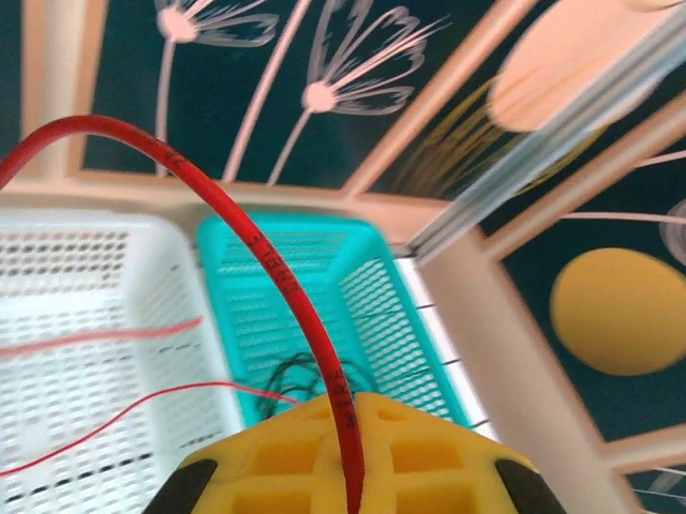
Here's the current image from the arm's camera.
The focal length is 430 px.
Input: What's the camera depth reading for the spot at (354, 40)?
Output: about 37.2cm
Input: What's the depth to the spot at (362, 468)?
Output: about 6.1cm
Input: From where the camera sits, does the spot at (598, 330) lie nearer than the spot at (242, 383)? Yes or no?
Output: no
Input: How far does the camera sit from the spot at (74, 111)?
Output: about 33.6cm
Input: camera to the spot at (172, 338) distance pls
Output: about 40.6cm
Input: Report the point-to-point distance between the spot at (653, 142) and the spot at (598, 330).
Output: about 26.2cm
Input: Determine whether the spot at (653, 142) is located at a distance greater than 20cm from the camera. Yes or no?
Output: yes
